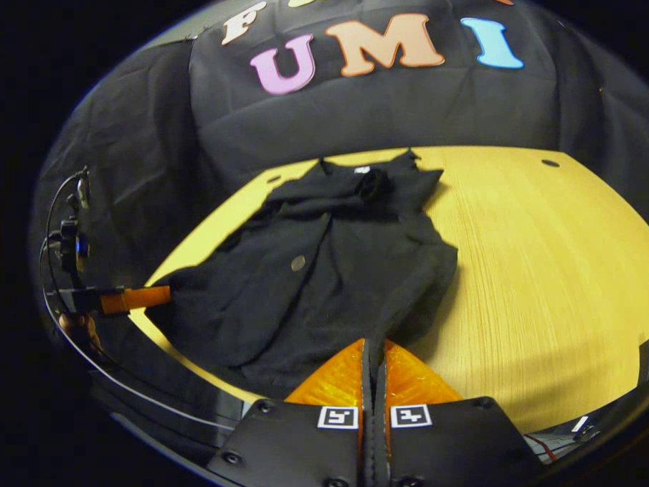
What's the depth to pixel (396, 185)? 36.2 cm or so.
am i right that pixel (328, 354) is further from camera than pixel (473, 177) No
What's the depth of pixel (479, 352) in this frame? The depth is 13.4 cm.
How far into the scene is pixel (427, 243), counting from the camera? 24.4 cm or so.
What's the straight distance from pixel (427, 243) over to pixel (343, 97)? They're about 75.4 cm apart.
